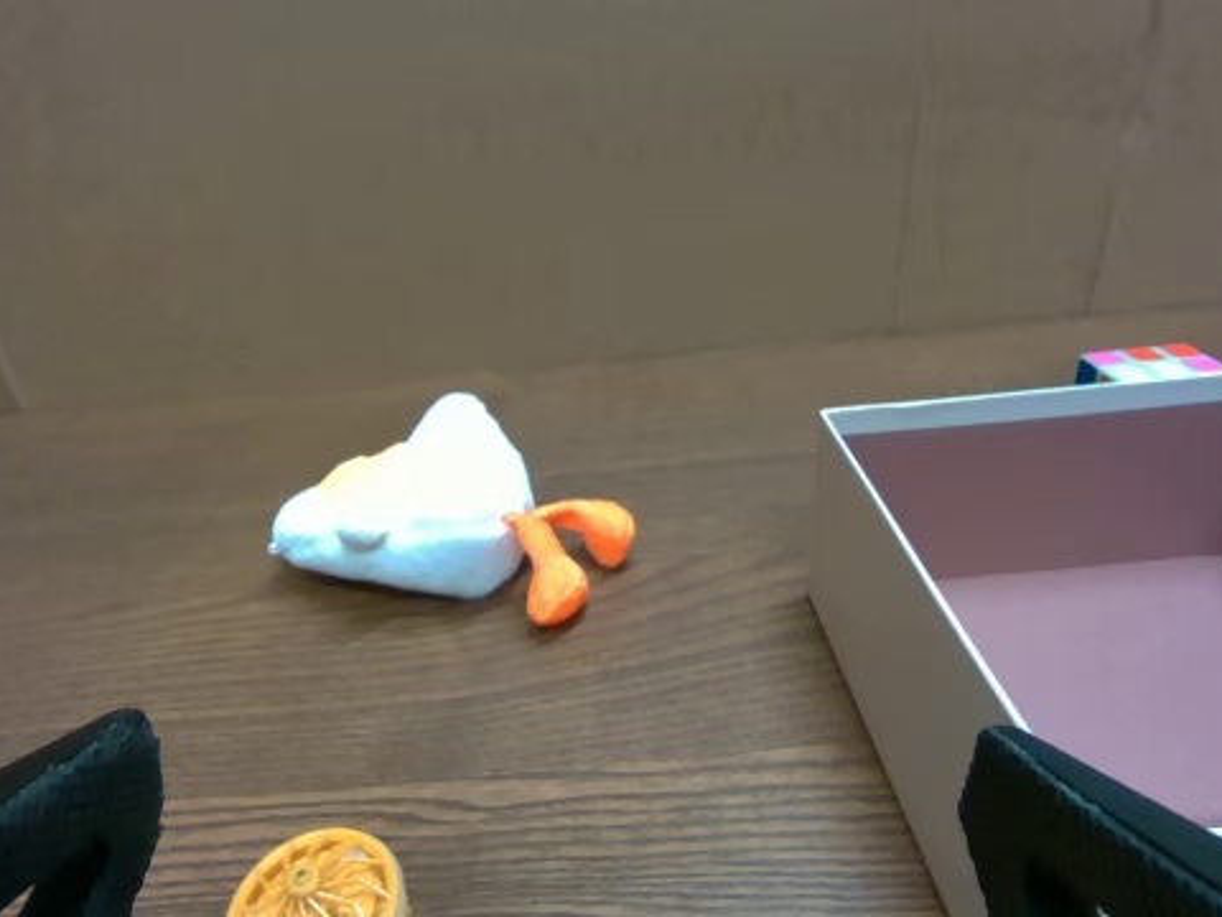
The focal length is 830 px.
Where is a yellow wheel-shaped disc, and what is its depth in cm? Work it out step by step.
Pixel: (316, 877)
Edge pixels: (248, 872), (400, 872)
Size in the image = 400 − 248 = 152 px
True size ≈ 4.7 cm
Depth = focal length × true size ÷ size in the image = 830 × 4.7 ÷ 152 = 25.7 cm
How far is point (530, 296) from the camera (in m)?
0.595
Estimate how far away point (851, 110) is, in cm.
53.5
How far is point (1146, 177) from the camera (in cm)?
56.1
